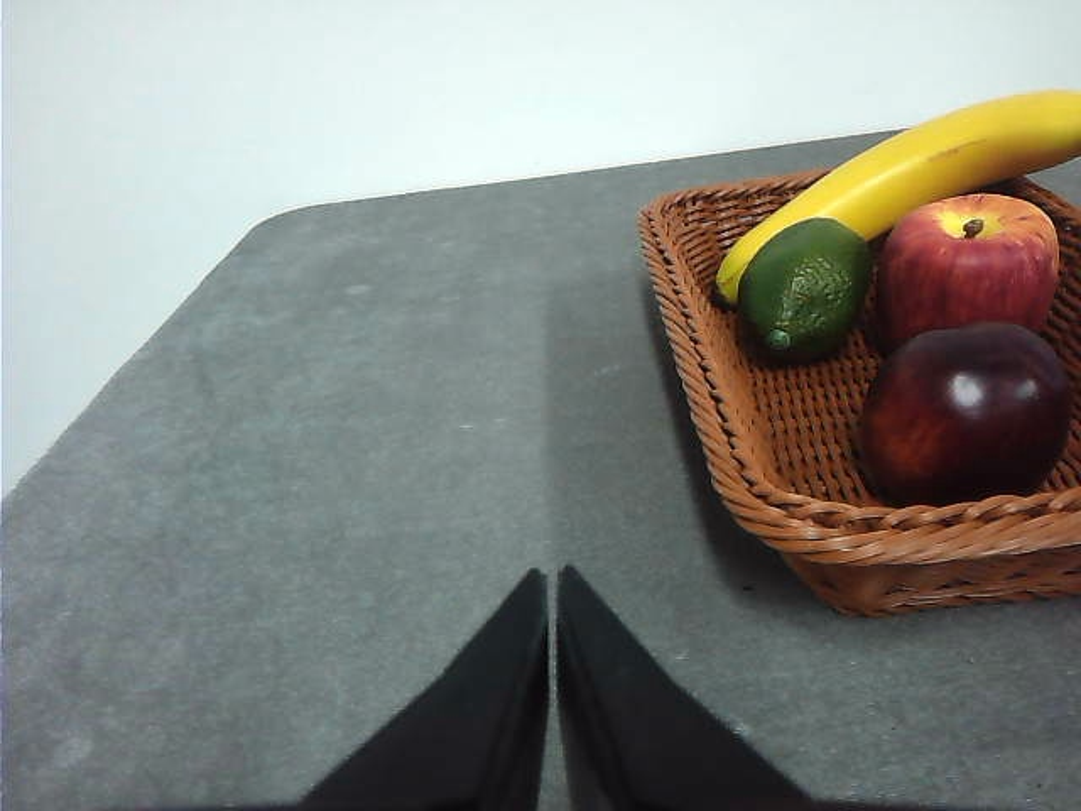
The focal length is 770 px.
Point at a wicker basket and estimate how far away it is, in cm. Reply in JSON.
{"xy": [774, 426], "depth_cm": 32.8}
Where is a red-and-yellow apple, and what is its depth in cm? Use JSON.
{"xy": [970, 257], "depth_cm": 30.2}
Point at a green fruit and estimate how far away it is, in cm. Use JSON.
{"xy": [804, 286], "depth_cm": 33.7}
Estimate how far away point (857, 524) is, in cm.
20.5
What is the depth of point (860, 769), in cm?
21.1
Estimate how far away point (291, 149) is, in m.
0.687
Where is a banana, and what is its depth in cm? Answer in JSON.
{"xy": [988, 142], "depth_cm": 36.7}
